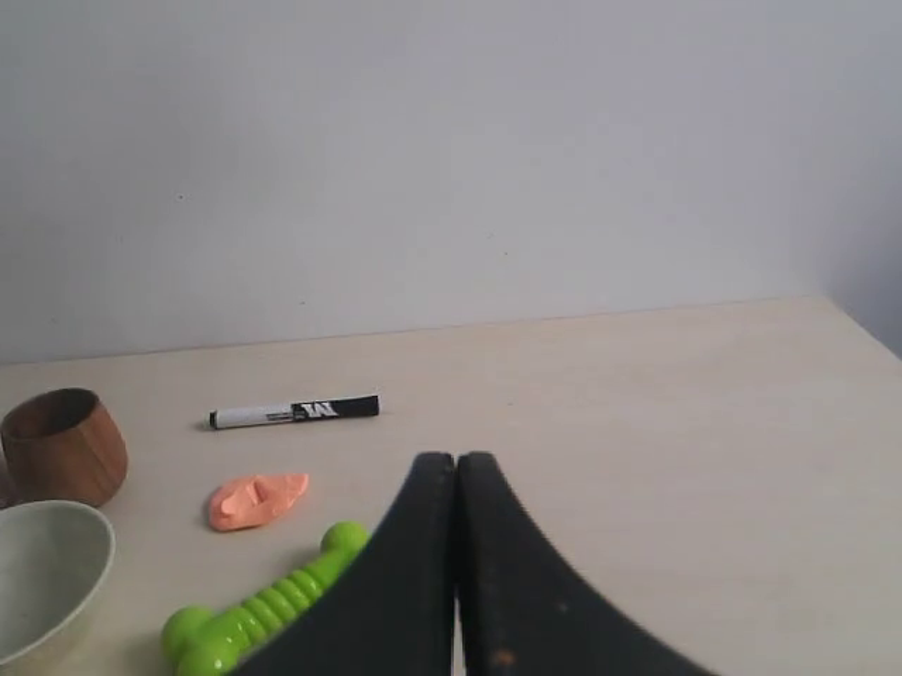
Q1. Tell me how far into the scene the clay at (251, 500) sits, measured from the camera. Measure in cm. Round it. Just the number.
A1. 51

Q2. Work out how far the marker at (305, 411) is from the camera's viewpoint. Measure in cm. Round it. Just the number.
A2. 60

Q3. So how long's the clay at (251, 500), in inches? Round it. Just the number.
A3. 3

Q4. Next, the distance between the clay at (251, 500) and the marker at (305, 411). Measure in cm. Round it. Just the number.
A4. 11

